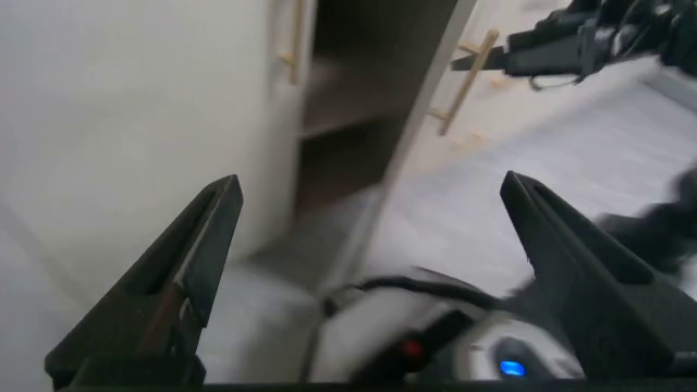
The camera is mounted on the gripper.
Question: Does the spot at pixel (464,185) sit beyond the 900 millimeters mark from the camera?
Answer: Yes

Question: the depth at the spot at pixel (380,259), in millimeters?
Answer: It's 961 millimeters away.

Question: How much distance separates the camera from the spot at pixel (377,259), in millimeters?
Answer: Maybe 959 millimeters.

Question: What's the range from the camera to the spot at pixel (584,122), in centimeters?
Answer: 158.4 centimeters from the camera.

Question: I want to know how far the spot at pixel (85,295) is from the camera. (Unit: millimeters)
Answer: Somewhere near 563 millimeters.

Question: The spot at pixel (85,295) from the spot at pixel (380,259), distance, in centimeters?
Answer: About 64.9 centimeters apart.

